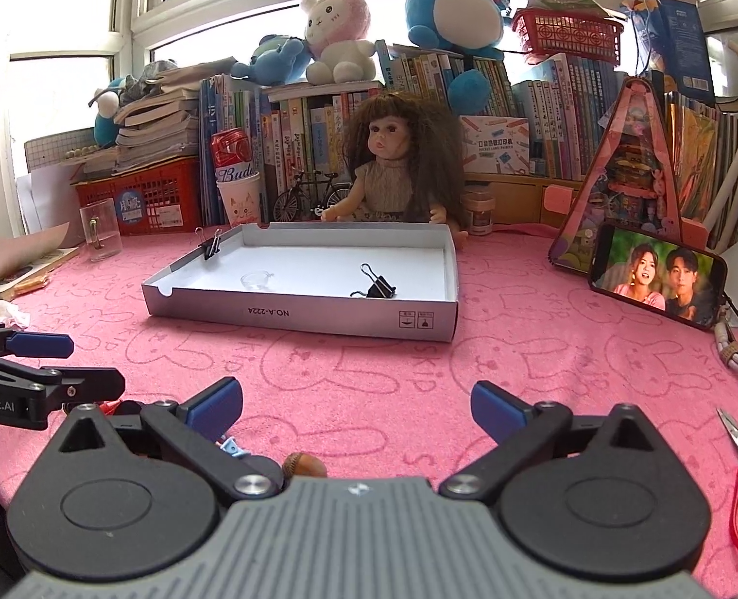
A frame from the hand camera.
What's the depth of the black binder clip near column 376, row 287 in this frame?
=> 0.341 m
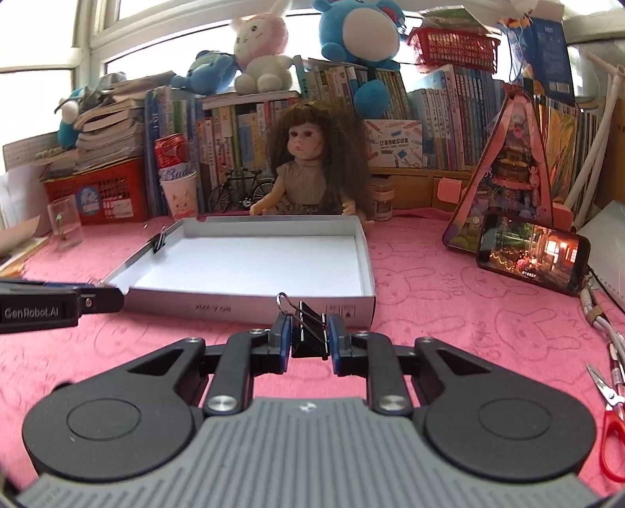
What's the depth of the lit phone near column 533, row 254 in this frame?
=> 0.312 m
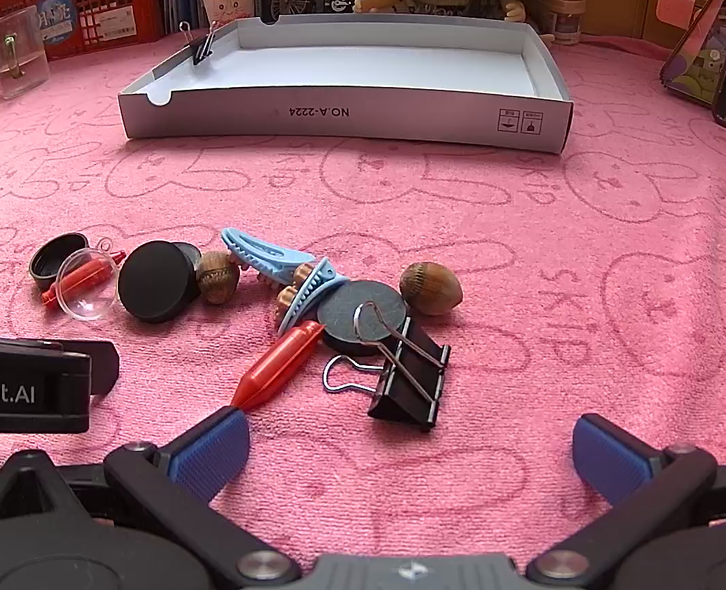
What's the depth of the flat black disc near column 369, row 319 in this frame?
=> 0.188 m
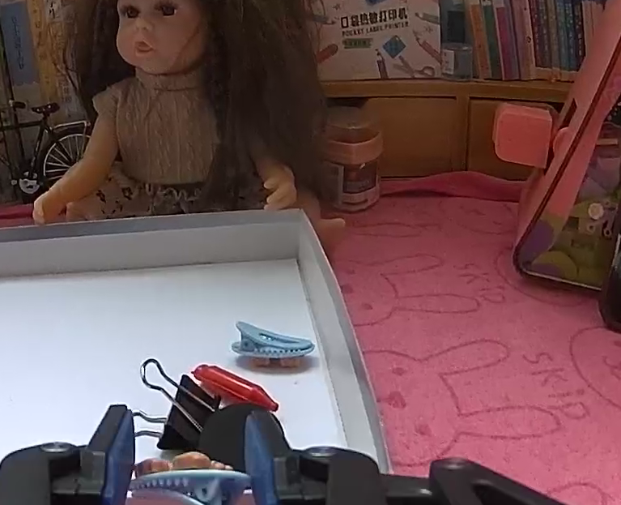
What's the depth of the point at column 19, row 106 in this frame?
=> 0.483 m
